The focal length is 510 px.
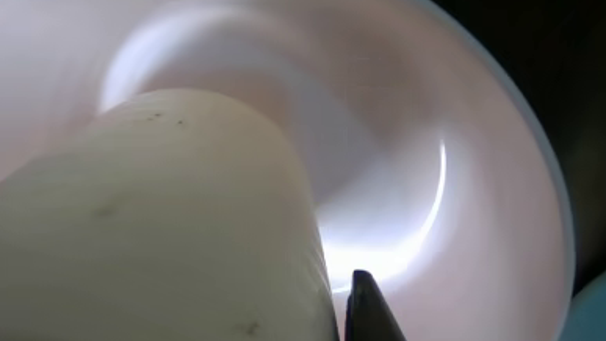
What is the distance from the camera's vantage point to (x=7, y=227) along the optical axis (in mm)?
65

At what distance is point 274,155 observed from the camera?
0.377ft

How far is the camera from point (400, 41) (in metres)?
0.11

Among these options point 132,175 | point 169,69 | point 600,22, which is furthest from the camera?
point 169,69

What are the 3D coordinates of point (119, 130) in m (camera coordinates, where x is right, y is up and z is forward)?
(-0.035, 0.008, 0.100)

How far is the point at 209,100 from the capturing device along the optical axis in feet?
0.40

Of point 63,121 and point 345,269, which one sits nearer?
point 63,121

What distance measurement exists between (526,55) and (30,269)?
103 mm

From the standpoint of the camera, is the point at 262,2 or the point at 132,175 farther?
the point at 262,2

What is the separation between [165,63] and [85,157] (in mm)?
47

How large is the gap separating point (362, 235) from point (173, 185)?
7.2 cm

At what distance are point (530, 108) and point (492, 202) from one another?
25 mm

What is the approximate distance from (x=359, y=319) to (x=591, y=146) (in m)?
0.08

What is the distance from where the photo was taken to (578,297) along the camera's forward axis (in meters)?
0.14

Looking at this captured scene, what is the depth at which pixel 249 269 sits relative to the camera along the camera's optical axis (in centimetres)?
7.1

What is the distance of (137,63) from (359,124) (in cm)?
5.7

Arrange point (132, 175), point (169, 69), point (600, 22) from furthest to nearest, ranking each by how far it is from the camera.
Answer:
point (169, 69)
point (600, 22)
point (132, 175)

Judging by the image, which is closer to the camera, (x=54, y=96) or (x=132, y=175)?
(x=132, y=175)

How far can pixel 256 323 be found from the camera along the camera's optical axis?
63mm

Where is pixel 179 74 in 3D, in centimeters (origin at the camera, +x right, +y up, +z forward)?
(-3.1, 2.4, 12.7)

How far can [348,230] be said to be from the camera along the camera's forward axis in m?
0.14

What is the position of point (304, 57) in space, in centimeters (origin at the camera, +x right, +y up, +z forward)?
(0.0, 2.7, 12.0)

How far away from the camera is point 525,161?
12.0cm
